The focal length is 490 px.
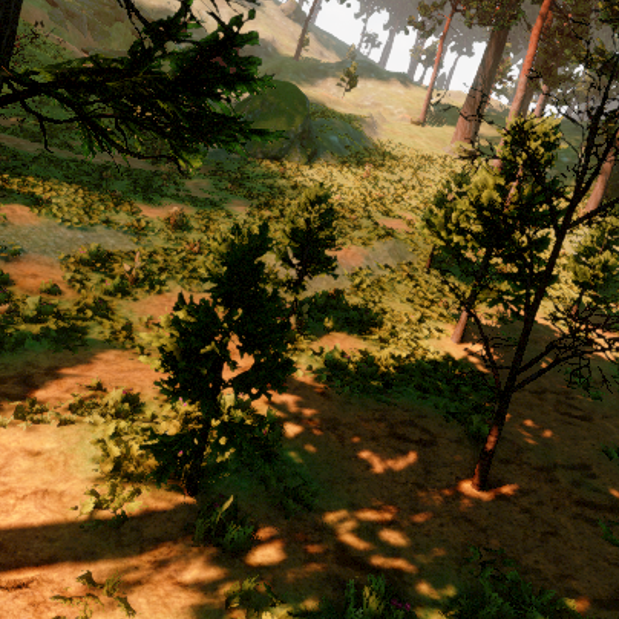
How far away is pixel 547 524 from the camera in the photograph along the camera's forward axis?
7582mm

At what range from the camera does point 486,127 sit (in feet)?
154

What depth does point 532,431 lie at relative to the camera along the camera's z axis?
32.6 ft

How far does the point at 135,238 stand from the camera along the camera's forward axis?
15.1m

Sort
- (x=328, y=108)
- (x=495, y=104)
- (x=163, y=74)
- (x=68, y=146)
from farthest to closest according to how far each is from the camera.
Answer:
1. (x=495, y=104)
2. (x=328, y=108)
3. (x=68, y=146)
4. (x=163, y=74)

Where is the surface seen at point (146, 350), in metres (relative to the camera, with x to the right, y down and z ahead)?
(-3.29, 0.73, 10.45)

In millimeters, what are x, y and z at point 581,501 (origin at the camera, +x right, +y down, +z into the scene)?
(4391, 3011, 8174)

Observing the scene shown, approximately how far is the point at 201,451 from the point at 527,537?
15.4ft

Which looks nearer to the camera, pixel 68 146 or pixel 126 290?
pixel 126 290

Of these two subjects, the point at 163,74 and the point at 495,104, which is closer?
the point at 163,74

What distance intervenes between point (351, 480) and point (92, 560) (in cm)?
356

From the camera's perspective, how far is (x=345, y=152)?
30.6 meters

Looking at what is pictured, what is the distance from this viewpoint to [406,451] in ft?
28.6

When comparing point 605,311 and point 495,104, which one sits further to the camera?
point 495,104

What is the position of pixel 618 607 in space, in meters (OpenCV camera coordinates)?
(3.76, 3.53, 6.33)

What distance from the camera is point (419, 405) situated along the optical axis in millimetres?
10133

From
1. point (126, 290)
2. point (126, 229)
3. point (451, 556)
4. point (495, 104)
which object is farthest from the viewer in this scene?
point (495, 104)

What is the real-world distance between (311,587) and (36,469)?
3.75 meters

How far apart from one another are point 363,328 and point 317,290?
89.2 inches

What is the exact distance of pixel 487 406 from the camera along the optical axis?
10.4 m

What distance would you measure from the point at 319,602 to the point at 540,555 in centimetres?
330

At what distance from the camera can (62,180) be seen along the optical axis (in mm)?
17395

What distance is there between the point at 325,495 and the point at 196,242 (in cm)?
1012
